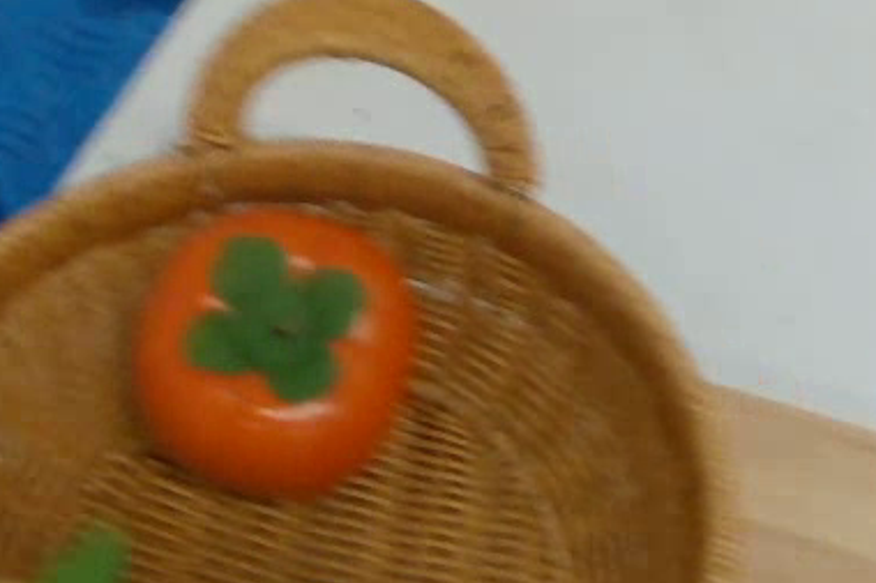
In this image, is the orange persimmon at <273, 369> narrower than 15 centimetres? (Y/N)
Y
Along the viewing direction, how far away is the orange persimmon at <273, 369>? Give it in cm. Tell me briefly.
40.7 centimetres, roughly.
